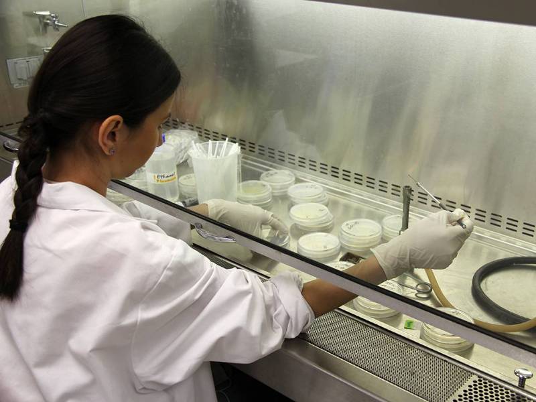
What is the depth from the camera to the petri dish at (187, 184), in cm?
158.6
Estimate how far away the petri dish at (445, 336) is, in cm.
131.1
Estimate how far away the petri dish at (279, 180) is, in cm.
166.8
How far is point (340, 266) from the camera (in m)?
1.261
